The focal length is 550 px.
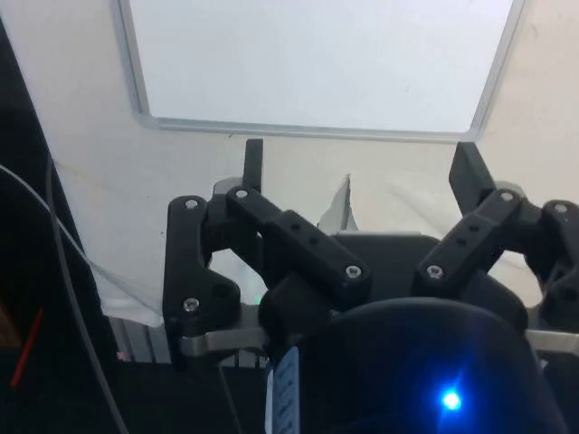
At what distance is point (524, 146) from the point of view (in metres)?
0.656

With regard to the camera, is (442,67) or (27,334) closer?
(442,67)

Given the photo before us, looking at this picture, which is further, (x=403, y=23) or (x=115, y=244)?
(x=115, y=244)

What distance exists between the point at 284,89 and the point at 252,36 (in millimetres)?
68

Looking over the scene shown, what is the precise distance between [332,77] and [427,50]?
0.099 metres

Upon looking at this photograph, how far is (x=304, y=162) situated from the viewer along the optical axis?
675 millimetres

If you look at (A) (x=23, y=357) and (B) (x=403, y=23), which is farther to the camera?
(A) (x=23, y=357)

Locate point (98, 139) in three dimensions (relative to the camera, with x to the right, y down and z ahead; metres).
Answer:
(-0.229, -0.103, 0.657)

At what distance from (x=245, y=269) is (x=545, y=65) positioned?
1.584ft

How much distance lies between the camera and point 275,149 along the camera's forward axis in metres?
0.661

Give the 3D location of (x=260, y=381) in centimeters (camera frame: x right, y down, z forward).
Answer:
(-6.3, 31.4, 111.9)

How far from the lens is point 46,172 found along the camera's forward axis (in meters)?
0.701

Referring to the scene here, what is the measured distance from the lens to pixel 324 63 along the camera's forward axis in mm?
574

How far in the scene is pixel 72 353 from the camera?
1129mm

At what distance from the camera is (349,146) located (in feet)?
2.151

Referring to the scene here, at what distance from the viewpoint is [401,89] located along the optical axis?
23.51 inches

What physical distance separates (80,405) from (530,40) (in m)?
1.030

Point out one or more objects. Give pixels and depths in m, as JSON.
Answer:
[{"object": "whiteboard", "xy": [317, 63], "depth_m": 0.574}]
